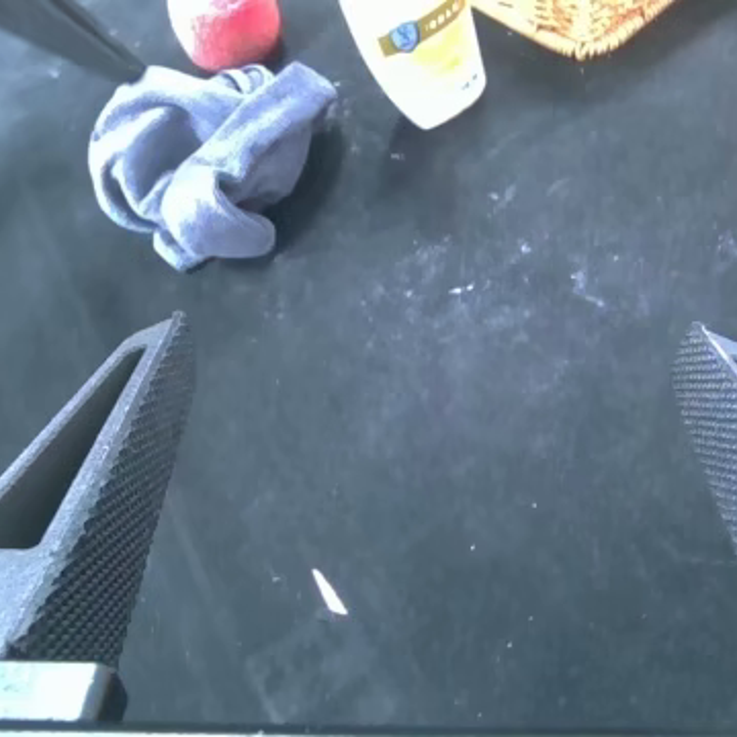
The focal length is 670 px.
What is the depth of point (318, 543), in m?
0.284
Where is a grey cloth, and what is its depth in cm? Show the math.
Pixel: (209, 166)
Edges: (102, 109), (291, 188)
Size in pixels = sqrt((291 - 102)**2 + (188 - 109)**2) = 205 px
Physical size ~ 11.0 cm
Depth = focal length * physical size / size in pixels = 670 * 11.0 / 205 = 36.0 cm
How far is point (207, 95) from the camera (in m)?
0.353
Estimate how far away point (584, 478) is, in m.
0.260
